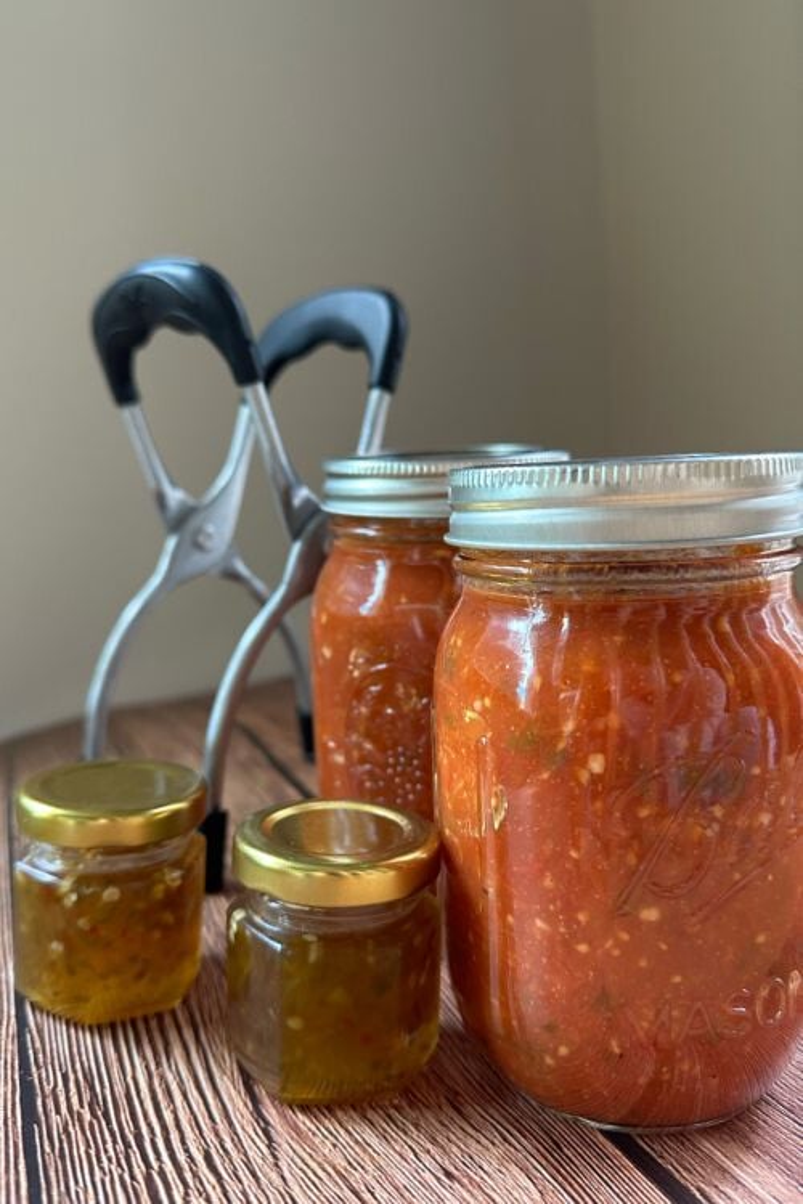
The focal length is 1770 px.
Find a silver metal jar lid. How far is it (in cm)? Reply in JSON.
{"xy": [410, 479], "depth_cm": 46.9}
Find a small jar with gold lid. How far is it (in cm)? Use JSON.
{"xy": [334, 951], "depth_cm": 41.0}
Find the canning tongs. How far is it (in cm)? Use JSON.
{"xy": [296, 501], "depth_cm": 55.1}
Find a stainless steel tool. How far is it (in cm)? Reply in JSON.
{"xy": [219, 504], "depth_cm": 60.0}
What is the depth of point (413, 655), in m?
0.48
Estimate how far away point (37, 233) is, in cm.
67.8
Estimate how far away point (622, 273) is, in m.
0.70
